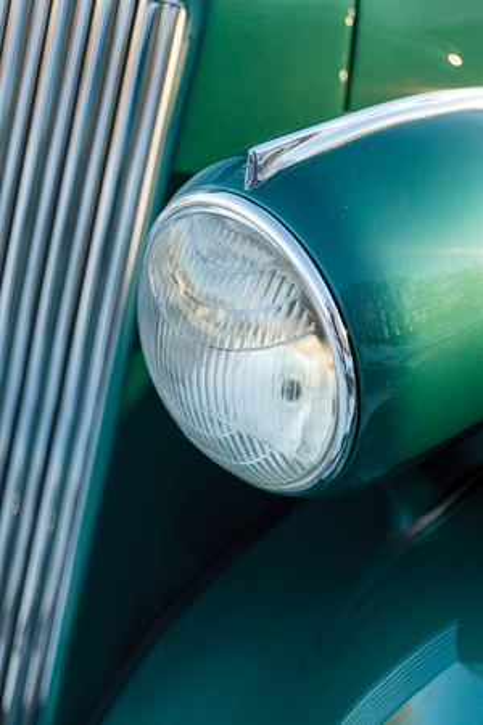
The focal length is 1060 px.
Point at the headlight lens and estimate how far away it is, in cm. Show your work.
Pixel: (245, 342)
Endpoints: (184, 200), (309, 487)
Size in pixels = sqrt((309 - 184)**2 + (487 - 200)**2) = 313 px
Actual size ~ 21.5 cm
Distance = focal length * actual size / size in pixels = 1060 * 21.5 / 313 = 72.8 cm
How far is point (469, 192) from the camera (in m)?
0.72
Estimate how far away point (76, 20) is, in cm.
87.0
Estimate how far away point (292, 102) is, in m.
0.95
